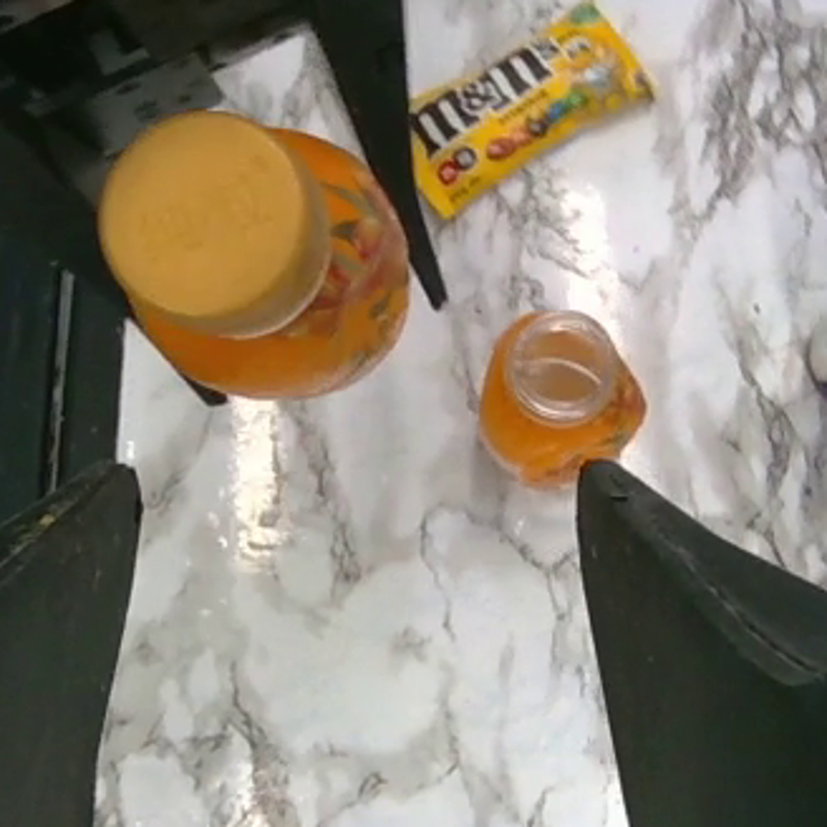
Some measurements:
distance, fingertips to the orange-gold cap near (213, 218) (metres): 0.057
